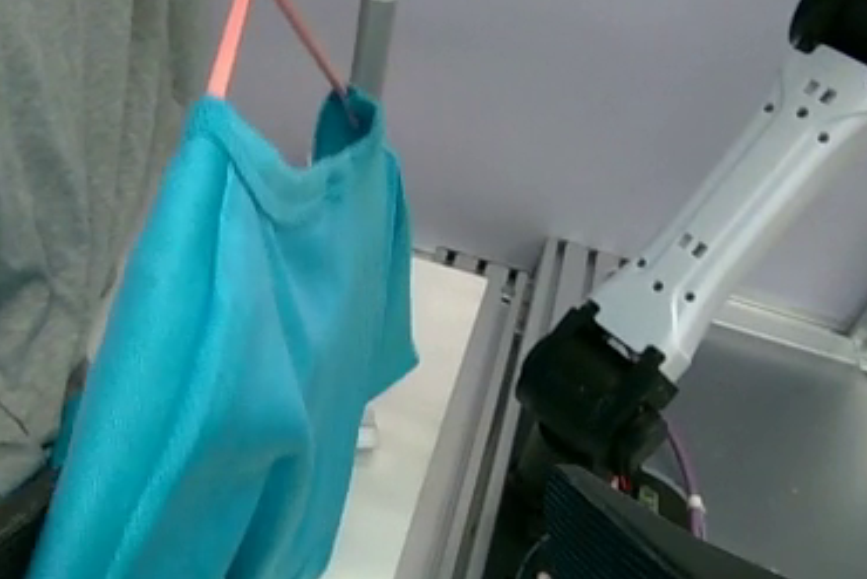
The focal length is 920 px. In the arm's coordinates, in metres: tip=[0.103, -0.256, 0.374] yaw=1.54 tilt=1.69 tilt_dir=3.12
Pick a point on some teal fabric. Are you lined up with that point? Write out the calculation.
Teal fabric: pixel (186, 404)
Going straight down, the gripper lands: below the picture
Offset right in the picture ≈ -0.022 m
Offset up in the picture ≈ -0.015 m (measured parallel to the ground, though from here the point appears above the landing spot)
Picture right, in the arm's axes = (cos(yaw), sin(yaw)) = (cos(1.54), sin(1.54)) = (0.031, 1.000)
Picture up, in the arm's axes = (-sin(yaw), cos(yaw)) = (-1.000, 0.031)
Move = offset right · picture right + offset up · picture up = -0.022 · (0.031, 1.000) + (-0.015) · (-1.000, 0.031) = (0.014, -0.022) m
New position = tip + move = (0.103, -0.256) + (0.014, -0.022) = (0.117, -0.278) m
Length of the move = √(0.014² + (-0.022)²) = 0.026 m
Lined up (within 0.02 m)? 0.026 ≥ 0.02, so no
